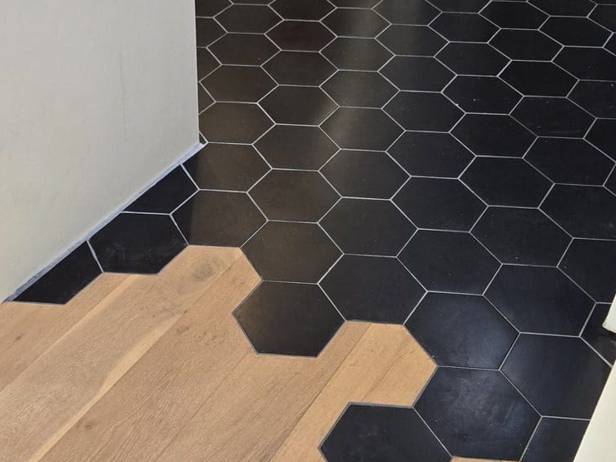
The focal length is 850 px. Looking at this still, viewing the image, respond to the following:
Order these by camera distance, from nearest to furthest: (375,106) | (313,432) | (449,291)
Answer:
(313,432) < (449,291) < (375,106)

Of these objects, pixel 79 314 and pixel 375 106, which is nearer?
pixel 79 314

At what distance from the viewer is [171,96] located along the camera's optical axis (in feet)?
7.26

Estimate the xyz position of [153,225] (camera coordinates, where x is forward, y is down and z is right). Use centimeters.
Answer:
(217, -2, -40)

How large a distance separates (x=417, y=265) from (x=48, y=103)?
3.12 ft

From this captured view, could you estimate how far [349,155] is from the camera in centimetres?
244

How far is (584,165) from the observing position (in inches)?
96.6

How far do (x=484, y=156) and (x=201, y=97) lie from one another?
0.87 meters

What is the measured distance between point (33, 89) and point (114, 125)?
0.31 m

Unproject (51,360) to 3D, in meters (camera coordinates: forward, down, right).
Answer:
(1.81, 0.28, -0.55)

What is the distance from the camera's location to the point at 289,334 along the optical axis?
191cm

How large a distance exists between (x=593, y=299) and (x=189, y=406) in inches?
38.8

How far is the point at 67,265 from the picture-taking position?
204cm

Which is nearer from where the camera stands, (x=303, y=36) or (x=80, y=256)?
(x=80, y=256)

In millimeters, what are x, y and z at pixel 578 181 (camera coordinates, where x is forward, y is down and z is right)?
(2394, -137, 741)

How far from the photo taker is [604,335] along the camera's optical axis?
1.97 meters

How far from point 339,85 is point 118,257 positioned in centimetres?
100

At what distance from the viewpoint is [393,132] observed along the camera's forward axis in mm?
2531

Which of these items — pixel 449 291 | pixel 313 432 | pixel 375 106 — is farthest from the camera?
pixel 375 106

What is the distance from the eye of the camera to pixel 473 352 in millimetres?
1904

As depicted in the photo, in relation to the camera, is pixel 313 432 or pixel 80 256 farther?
pixel 80 256

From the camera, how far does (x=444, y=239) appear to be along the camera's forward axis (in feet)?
7.18

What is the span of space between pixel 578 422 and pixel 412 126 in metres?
1.07
